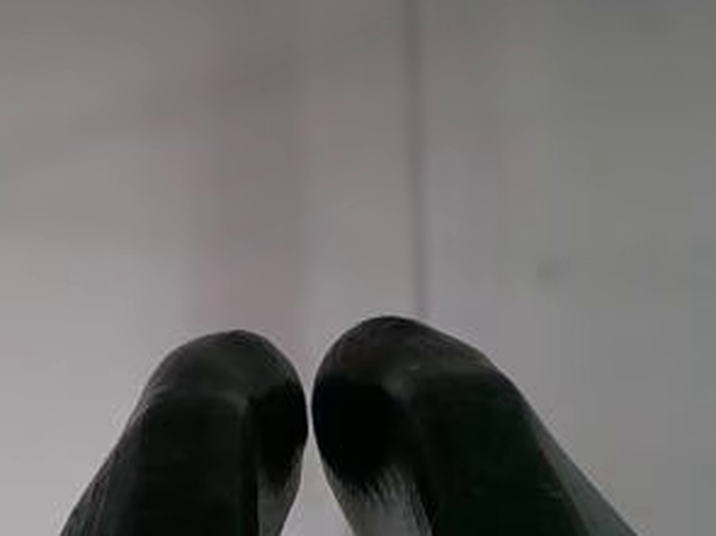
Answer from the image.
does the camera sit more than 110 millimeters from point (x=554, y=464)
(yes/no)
no
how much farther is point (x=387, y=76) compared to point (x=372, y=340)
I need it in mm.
approx. 678 millimeters
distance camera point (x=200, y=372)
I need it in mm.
approx. 83 millimeters
